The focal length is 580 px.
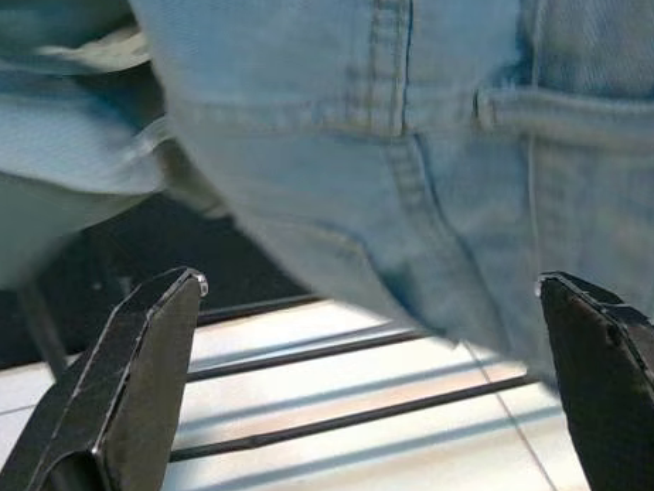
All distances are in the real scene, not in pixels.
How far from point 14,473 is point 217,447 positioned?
2.690ft

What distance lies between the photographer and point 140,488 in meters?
0.078

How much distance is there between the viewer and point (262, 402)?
88.4cm

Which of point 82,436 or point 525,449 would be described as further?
point 525,449

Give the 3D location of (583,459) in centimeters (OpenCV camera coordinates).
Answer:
(4.0, 3.4, 9.0)

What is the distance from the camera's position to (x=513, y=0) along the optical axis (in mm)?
148

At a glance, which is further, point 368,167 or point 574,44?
point 368,167

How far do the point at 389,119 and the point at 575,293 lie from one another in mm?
97

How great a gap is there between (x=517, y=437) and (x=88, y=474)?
0.923m

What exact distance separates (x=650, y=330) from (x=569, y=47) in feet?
0.301

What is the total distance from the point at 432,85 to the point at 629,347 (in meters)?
0.107

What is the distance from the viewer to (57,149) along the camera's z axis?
1.004ft

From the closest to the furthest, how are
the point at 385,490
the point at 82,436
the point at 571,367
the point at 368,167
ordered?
the point at 82,436 < the point at 571,367 < the point at 368,167 < the point at 385,490

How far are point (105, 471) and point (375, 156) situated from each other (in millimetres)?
145

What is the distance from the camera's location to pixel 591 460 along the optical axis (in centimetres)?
8.7

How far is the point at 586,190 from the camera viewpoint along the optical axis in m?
0.167

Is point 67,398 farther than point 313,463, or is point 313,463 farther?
point 313,463

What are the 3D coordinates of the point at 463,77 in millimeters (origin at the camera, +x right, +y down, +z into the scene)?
(40, -49, 163)

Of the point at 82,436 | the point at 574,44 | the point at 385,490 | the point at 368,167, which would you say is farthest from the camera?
the point at 385,490

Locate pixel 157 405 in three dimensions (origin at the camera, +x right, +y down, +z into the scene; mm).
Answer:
(-24, 23, 84)

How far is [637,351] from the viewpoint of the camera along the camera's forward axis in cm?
7.9

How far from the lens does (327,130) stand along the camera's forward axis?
193mm

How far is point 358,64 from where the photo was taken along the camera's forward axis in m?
0.170
